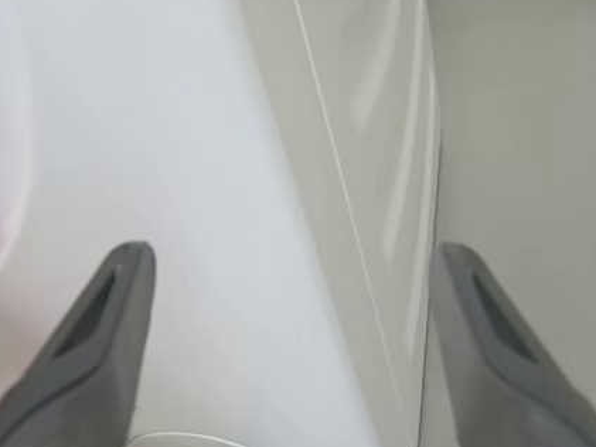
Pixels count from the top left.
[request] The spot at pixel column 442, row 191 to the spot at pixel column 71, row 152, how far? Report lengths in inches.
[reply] 19 inches
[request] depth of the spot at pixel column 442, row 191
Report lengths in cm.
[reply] 67 centimetres
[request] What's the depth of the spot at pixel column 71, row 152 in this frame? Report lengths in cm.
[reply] 24 centimetres
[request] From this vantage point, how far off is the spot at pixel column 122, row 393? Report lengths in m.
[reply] 0.08 metres
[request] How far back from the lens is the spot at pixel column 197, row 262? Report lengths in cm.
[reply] 27 centimetres
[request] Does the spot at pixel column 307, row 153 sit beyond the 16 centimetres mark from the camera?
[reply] yes
